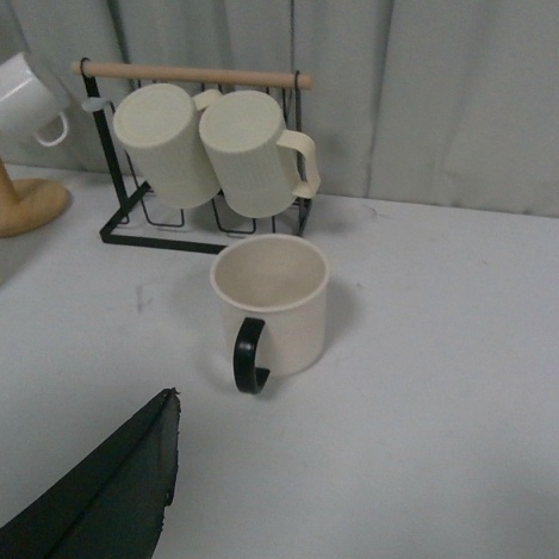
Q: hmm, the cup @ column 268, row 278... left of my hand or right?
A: Pretty sure it's left.
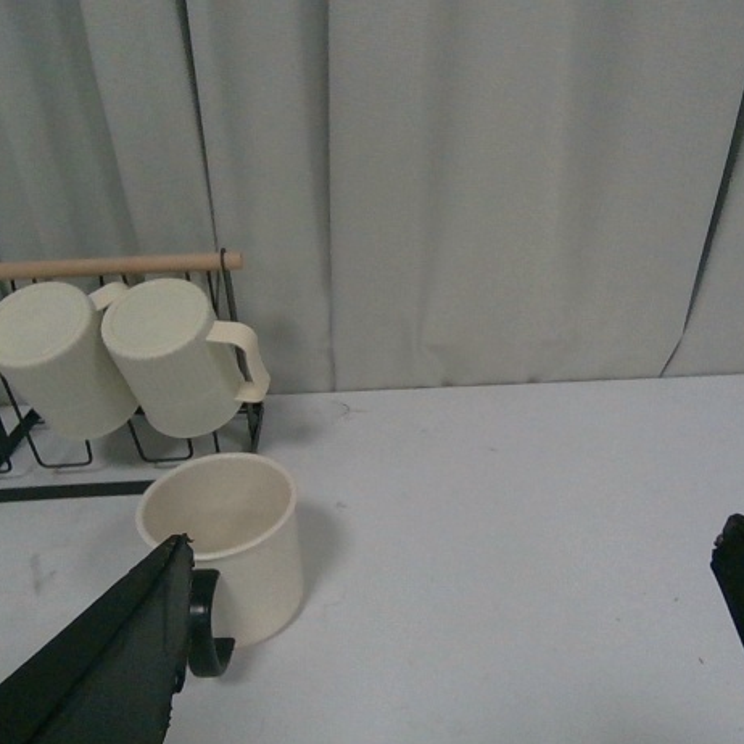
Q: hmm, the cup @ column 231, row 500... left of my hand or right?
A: Pretty sure it's left.
